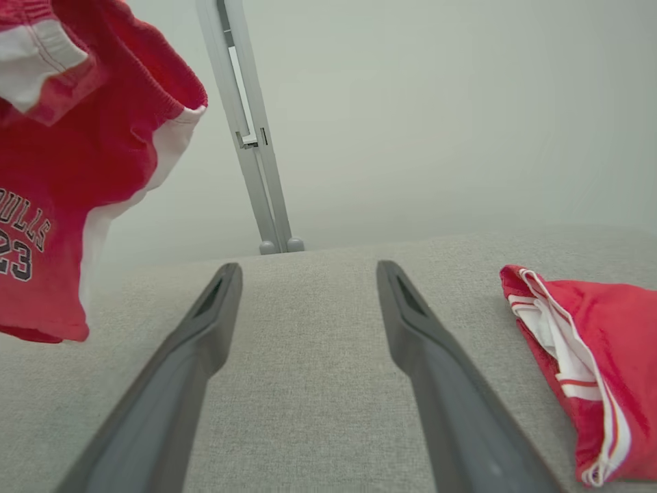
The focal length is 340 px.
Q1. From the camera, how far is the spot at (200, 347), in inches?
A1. 3.0 inches

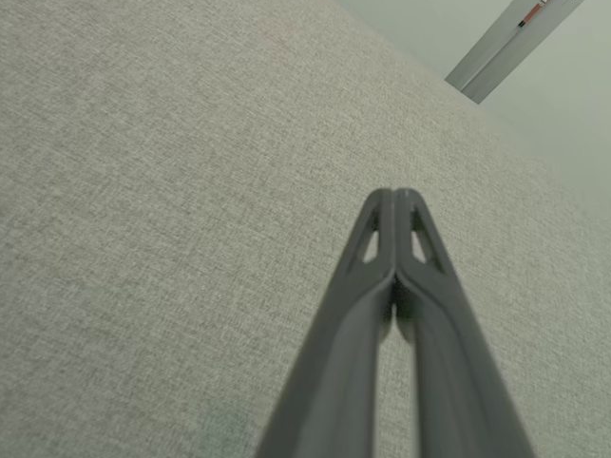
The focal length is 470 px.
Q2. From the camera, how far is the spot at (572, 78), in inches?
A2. 25.9 inches

